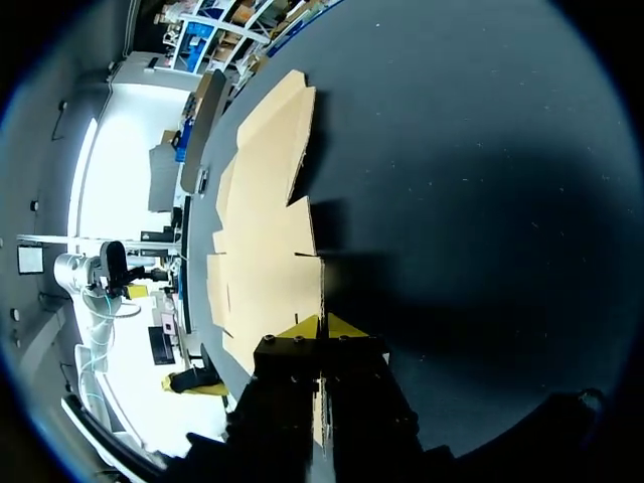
> Please tell me the depth of point [308, 65] as seen from the camera.
Approximately 18.4 centimeters.
> delta depth point [254, 279] vs point [412, 174]?
Approximately 10.5 centimeters.
> Looking at this photo, what's the depth of point [309, 192]?
Approximately 16.6 centimeters.
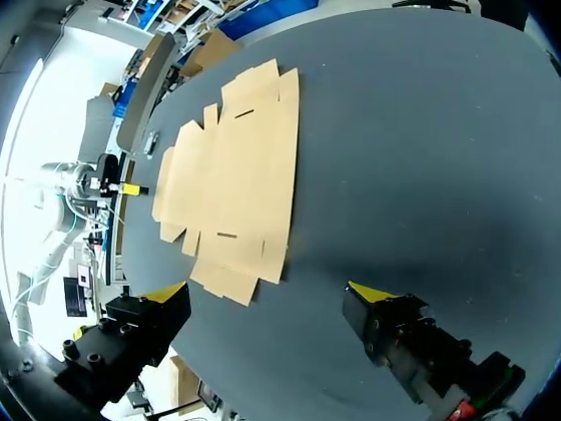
> Please tell me the depth of point [290, 360] as seen from the camera.
Approximately 20.5 centimeters.
> delta depth point [227, 302] vs point [422, 176]?
Approximately 11.6 centimeters.
> Looking at this photo, what's the depth of point [179, 338]?
Approximately 34.4 centimeters.
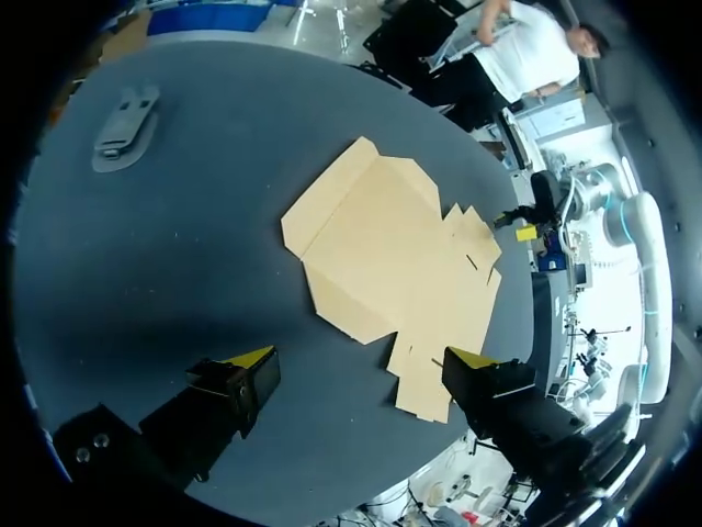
> Please tell me the depth of point [533, 283] as seen from the camera.
Approximately 95.8 centimeters.
> delta depth point [276, 107] vs point [225, 268]?
Approximately 4.0 centimeters.
> Looking at this photo, what's the depth of point [362, 303]?
Approximately 24.8 centimeters.
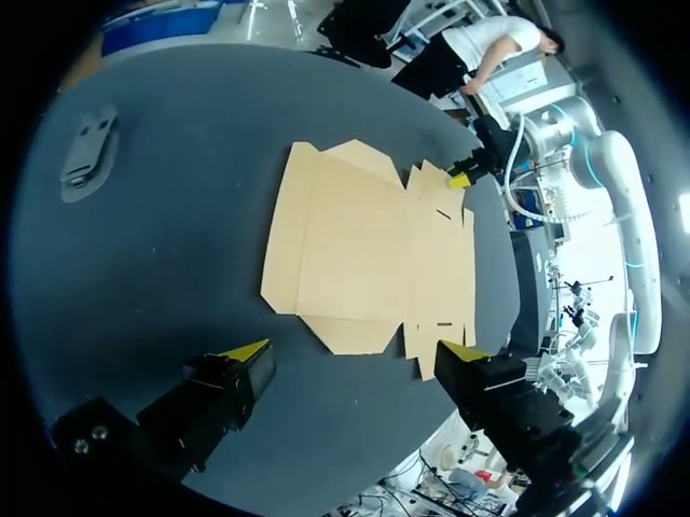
> Please tell me the depth of point [243, 171] as seen from the camera.
Approximately 19.3 centimeters.
> delta depth point [321, 168] vs point [254, 293]?
Approximately 5.8 centimeters.
> Looking at this photo, what's the depth of point [518, 318]?
Approximately 103.9 centimeters.
